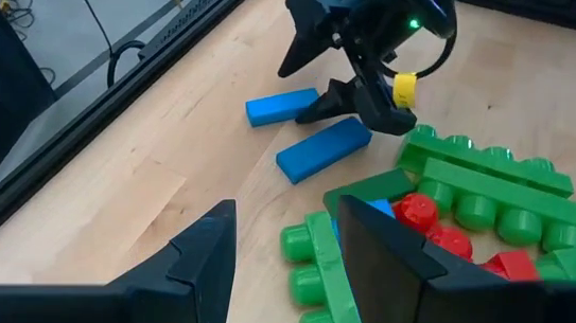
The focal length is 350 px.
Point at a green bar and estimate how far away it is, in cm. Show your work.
Pixel: (493, 195)
Opposite edges: (498, 229), (512, 183)
Size in pixels = √((512 - 498)² + (229 - 183)²) = 48 px
Physical size ≈ 3.8 cm
Depth = focal length · physical size / size in pixels = 350 · 3.8 / 48 = 27.7 cm
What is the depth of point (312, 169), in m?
0.306
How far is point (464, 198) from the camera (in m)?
0.271
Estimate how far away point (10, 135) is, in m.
1.355
